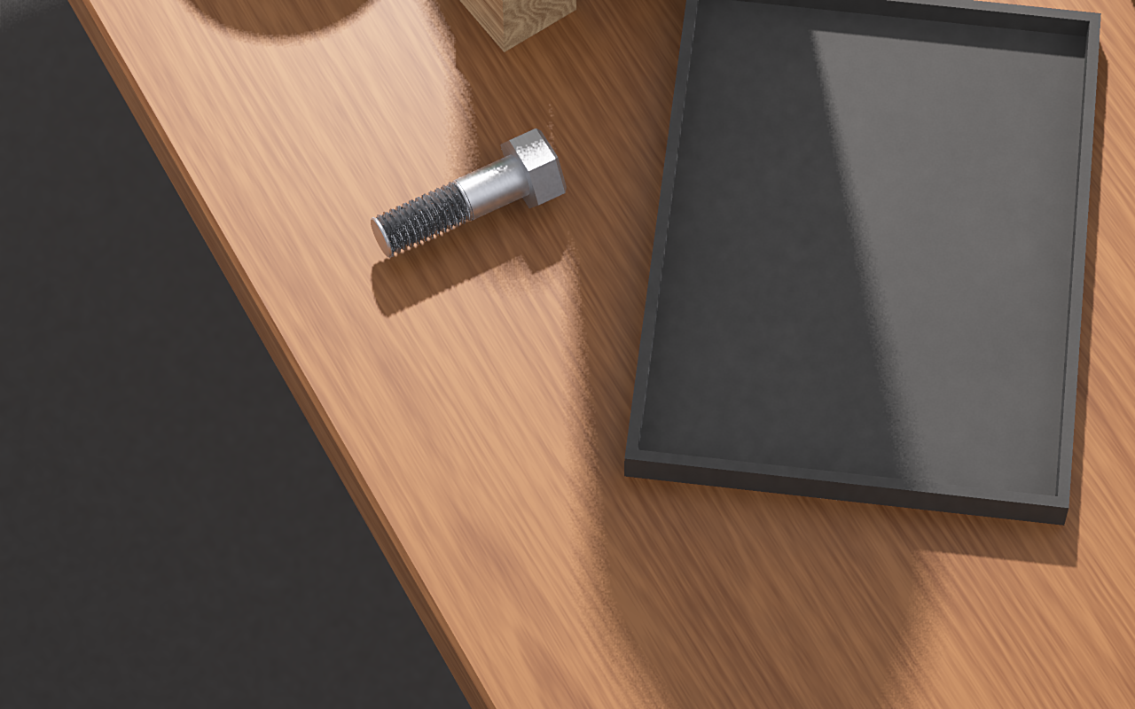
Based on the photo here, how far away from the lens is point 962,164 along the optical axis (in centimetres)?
127.7

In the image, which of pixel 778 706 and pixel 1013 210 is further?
pixel 1013 210

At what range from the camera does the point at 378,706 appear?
6.601ft

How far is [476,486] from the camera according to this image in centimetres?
121.7

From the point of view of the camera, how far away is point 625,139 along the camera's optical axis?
128.7cm

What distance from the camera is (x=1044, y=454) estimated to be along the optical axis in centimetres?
122.0

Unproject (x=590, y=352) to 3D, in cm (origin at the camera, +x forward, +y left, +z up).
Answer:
(124.3, -0.8, 0.1)

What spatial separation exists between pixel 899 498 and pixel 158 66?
0.32 m

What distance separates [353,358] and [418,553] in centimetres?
7.9

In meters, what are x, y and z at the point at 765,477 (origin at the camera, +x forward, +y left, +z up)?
(1.207, -0.067, -0.041)

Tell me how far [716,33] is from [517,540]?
21.7 centimetres

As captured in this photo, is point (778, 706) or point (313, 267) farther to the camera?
point (313, 267)

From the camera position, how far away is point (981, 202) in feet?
4.17

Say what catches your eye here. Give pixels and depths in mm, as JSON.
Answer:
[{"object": "bolt", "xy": [475, 194], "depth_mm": 1253}]

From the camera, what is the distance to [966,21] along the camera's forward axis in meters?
1.31

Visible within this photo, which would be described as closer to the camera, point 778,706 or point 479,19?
point 778,706

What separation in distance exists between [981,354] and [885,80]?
11.7cm

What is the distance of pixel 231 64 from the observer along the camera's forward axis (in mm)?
1303
